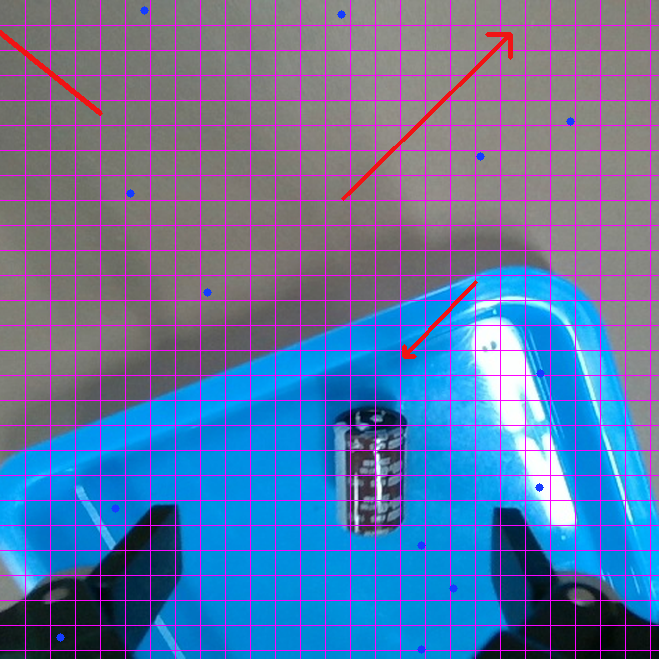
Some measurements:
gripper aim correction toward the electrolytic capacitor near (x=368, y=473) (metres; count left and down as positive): (-0.010, -0.004)
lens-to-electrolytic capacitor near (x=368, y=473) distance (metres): 0.209
